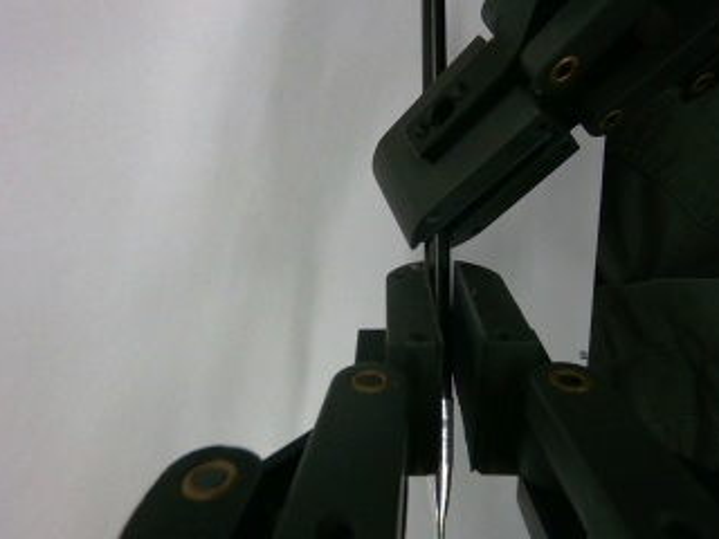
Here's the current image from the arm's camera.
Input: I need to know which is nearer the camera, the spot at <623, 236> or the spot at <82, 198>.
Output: the spot at <82, 198>
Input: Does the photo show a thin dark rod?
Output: yes
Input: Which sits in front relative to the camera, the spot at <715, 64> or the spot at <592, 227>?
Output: the spot at <715, 64>
